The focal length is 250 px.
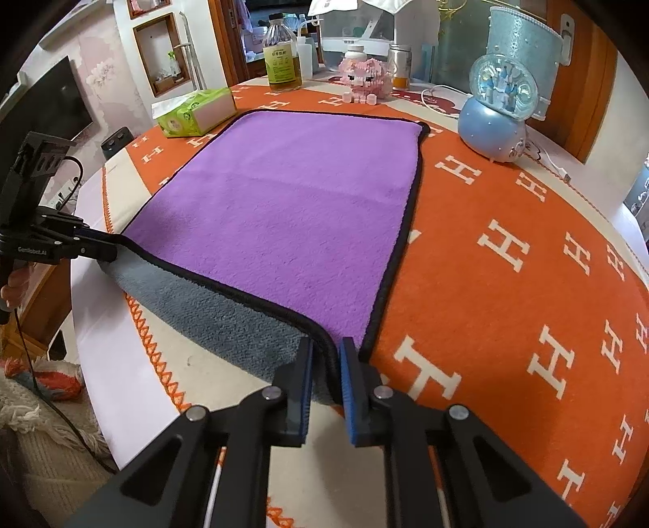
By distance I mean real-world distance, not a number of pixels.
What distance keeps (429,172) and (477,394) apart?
0.216 metres

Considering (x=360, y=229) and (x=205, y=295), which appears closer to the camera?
(x=205, y=295)

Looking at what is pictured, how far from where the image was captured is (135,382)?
13.6 centimetres

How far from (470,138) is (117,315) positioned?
448mm

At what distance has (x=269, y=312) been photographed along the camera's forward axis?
13.5 cm

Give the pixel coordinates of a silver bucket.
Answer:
(523, 52)

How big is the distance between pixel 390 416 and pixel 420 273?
0.121m

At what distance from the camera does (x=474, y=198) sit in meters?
0.208

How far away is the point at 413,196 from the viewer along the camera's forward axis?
0.668 feet

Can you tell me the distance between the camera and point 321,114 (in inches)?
12.12

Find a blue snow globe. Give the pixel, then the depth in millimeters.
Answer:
(494, 109), 197 millimeters

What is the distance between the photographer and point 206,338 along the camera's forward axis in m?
0.140

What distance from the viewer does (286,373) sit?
0.090 meters

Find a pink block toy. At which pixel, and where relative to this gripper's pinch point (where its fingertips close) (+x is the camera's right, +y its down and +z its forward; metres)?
(365,77), offset (0.066, -0.373, 0.181)

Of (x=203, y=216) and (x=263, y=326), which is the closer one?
(x=263, y=326)

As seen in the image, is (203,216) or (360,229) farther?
(203,216)

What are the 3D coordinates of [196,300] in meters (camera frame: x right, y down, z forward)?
(-0.084, 0.014, 0.147)

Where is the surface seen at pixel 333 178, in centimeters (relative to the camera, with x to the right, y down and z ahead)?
(0.7, -9.5, 22.1)

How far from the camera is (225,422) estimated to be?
0.212 ft

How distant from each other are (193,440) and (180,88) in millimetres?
1901
